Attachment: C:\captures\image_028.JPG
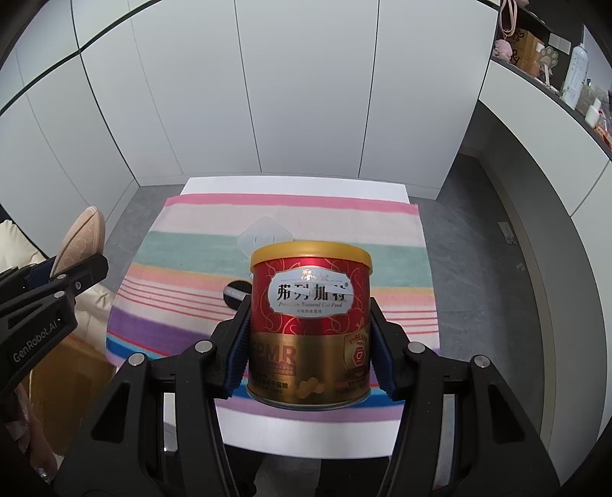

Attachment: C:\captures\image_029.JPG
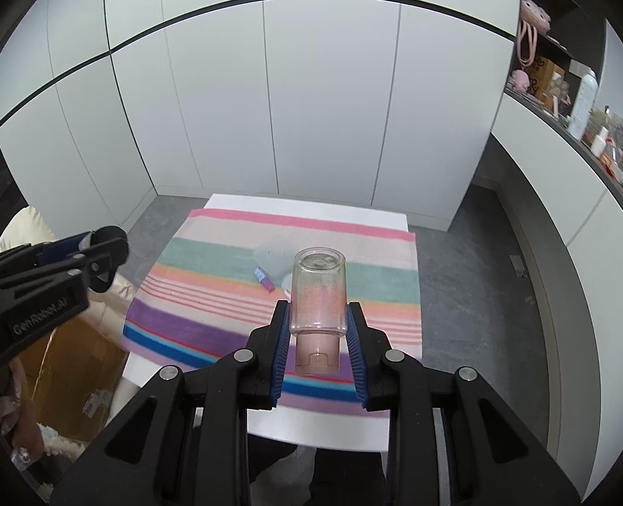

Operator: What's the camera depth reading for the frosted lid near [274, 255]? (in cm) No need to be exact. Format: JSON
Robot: {"result_cm": 50}
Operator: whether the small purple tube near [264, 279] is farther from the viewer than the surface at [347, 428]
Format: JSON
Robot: {"result": true}
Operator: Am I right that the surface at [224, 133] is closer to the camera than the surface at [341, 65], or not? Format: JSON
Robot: {"result": false}
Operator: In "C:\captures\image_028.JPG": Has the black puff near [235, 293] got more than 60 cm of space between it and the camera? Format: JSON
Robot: {"result": false}
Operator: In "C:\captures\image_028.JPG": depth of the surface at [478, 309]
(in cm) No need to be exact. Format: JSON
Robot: {"result_cm": 76}
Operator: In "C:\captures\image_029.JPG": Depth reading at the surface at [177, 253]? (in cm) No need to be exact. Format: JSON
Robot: {"result_cm": 54}
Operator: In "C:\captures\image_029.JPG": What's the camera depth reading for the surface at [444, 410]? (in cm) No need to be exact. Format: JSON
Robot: {"result_cm": 6}
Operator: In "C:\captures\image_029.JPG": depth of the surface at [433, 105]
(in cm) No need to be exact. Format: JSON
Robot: {"result_cm": 71}
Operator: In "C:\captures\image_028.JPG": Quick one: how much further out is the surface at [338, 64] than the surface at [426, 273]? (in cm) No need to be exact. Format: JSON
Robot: {"result_cm": 26}
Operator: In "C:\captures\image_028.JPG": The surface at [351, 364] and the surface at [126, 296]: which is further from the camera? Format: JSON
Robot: {"result": "surface at [126, 296]"}
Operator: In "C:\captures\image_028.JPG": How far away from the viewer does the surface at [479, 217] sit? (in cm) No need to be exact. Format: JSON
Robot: {"result_cm": 103}
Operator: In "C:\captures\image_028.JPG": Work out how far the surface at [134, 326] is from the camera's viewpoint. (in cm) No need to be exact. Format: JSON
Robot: {"result_cm": 33}
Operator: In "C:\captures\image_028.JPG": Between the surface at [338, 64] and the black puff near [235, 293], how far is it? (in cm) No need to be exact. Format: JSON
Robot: {"result_cm": 78}
